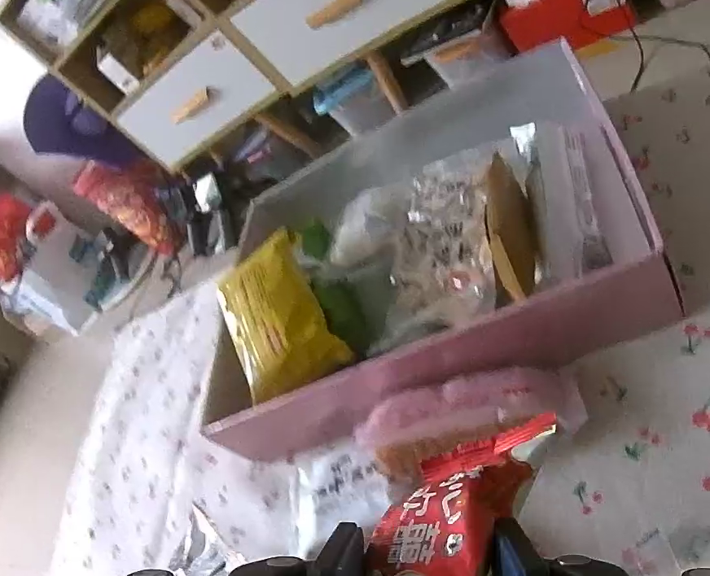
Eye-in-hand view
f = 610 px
Find the distance between the spot at (123, 353) and the camera. -> 23.0 in
How far is the spot at (76, 62) from where the picture was taken? -> 47.2 in
How far off is the spot at (99, 114) from whoever took this picture? -> 51.4 in
Which has the larger depth value, the spot at (323, 75) or the spot at (269, 366)? -> The spot at (323, 75)
